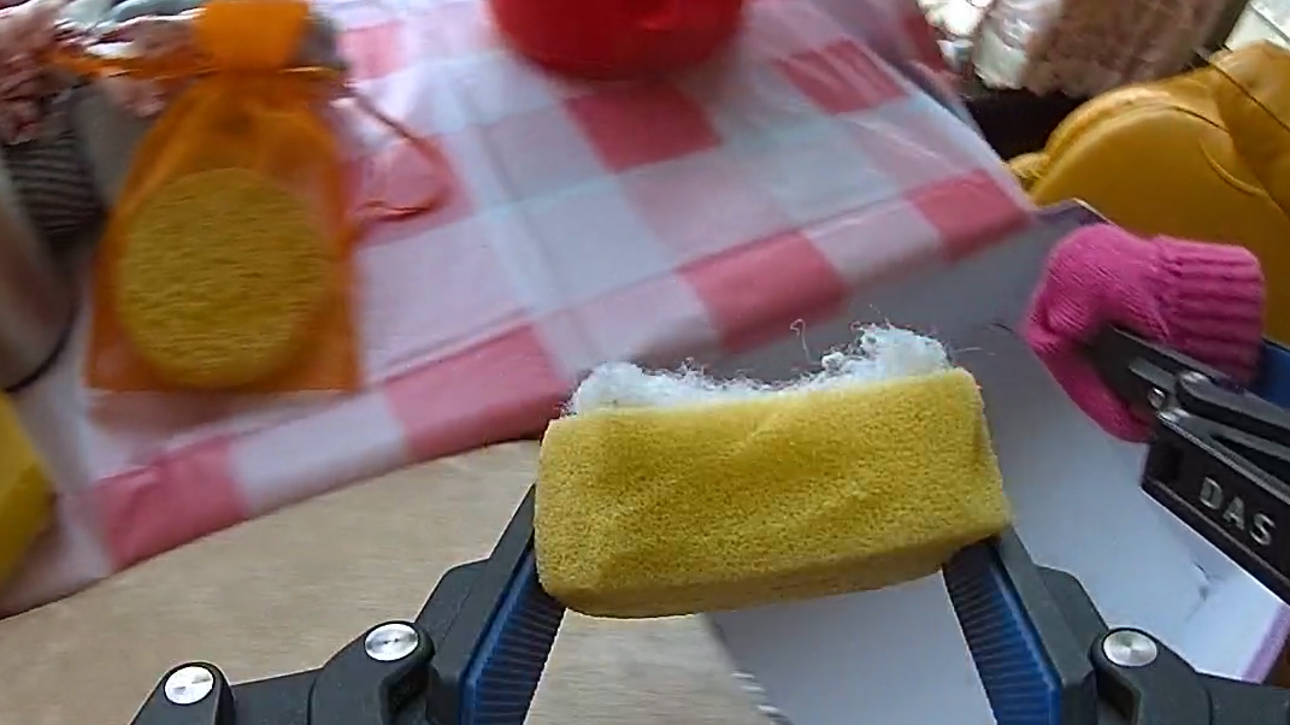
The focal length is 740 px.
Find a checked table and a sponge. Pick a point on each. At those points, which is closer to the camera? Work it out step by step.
Checked table: pixel (649, 148), depth: about 30.9 cm
Sponge: pixel (771, 500), depth: about 9.3 cm
Comparison: 9.3 < 30.9
Closer: sponge
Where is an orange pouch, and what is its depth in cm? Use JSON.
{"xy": [223, 223], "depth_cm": 20.5}
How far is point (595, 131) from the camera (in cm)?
31.0
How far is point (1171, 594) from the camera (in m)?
0.378
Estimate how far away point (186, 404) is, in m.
0.192
